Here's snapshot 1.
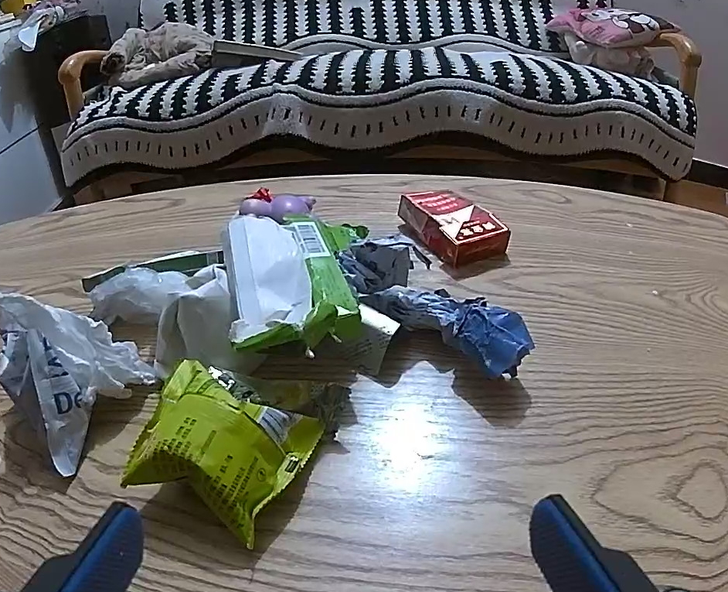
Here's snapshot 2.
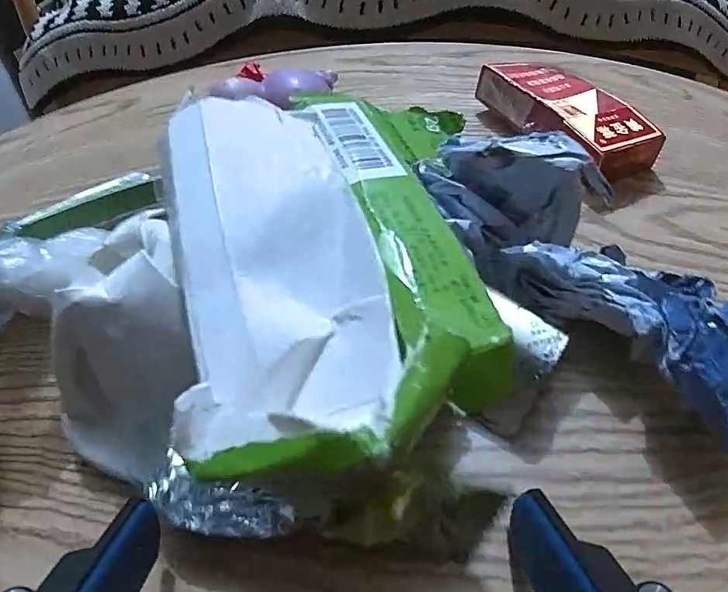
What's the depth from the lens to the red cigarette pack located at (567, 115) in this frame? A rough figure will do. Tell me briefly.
About 200 millimetres.

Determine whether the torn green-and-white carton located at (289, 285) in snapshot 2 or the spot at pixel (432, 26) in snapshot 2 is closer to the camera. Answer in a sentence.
The torn green-and-white carton located at (289, 285) in snapshot 2 is closest.

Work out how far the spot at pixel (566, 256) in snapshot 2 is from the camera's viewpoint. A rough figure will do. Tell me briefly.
Somewhere near 140 millimetres.

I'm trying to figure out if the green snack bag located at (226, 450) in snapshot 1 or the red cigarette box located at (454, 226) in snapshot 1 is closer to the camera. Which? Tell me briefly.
the green snack bag

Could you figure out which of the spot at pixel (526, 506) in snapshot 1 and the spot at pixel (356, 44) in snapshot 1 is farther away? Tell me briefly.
The spot at pixel (356, 44) in snapshot 1 is further away.

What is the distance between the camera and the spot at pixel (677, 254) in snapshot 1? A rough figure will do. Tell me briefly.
Roughly 393 millimetres from the viewpoint.

